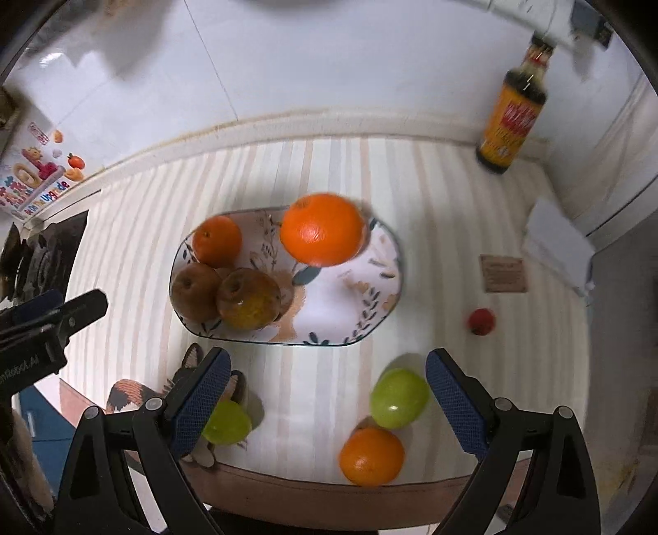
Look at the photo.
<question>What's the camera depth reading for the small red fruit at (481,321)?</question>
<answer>approximately 237 mm</answer>
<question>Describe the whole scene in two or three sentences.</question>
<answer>A striped cloth covers a table or counter beside a pale wall, with a patterned tray of orange and brownish fruits on it. More fruits lie loose on the cloth, and a bottle with a yellow and red label stands near the wall. Black gripper jaws with blue pads reach in from the bottom of the view.</answer>
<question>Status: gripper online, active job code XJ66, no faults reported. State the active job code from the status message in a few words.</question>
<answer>Job code XJ66</answer>
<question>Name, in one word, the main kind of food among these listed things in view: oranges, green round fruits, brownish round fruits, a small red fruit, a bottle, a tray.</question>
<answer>Fruit</answer>
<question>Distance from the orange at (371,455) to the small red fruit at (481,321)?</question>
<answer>approximately 176 mm</answer>
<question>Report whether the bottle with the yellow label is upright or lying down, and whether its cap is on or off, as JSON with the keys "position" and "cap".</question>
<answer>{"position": "upright", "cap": "on"}</answer>
